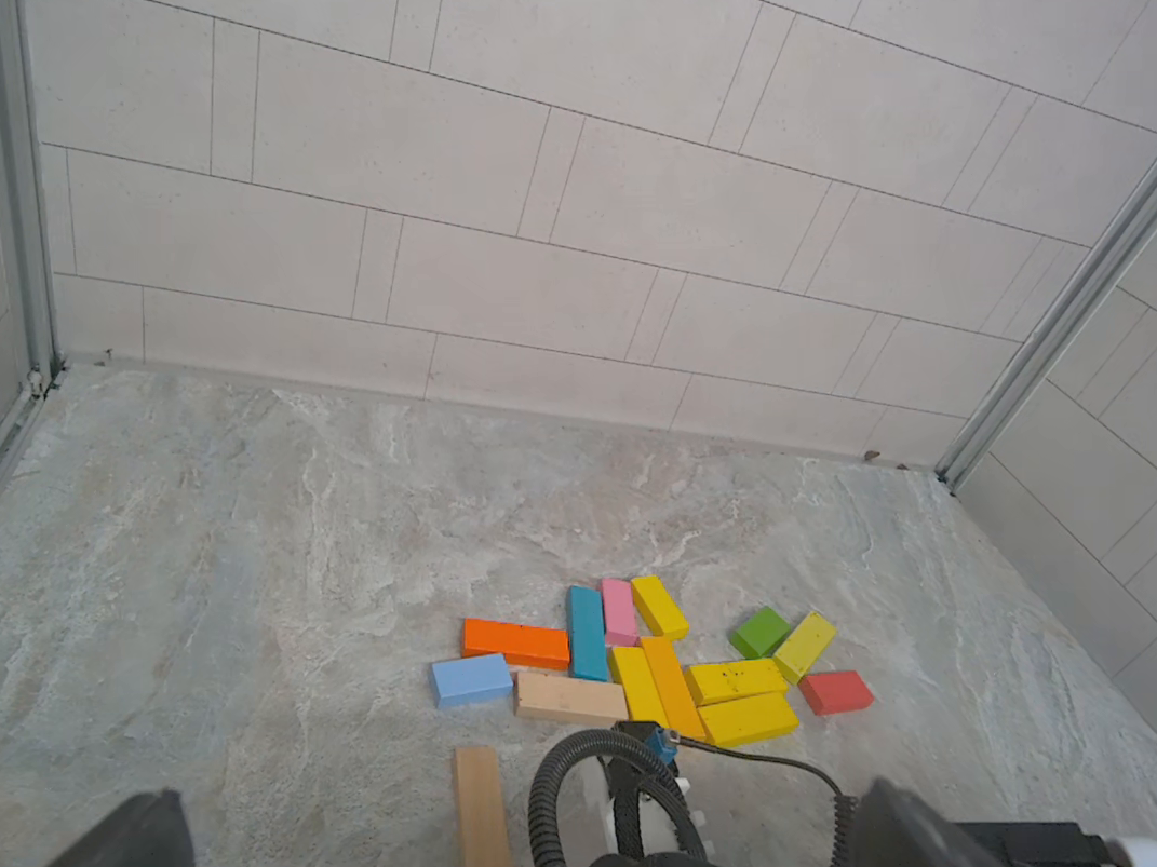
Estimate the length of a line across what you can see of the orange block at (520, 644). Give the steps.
Actual size ≈ 8.7 cm
Edge pixels: (464, 637), (570, 651)
Size in the image = √((570 - 464)² + (651 - 637)²) = 107 px
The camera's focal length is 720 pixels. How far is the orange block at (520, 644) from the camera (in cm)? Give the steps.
Depth = focal length × actual size / size in the image = 720 × 8.7 / 107 = 58.5 cm
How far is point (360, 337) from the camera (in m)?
0.778
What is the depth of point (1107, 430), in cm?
86.9
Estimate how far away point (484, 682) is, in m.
0.538
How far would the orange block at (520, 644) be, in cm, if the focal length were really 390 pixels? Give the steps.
Depth = focal length × actual size / size in the image = 390 × 8.7 / 107 = 31.7 cm
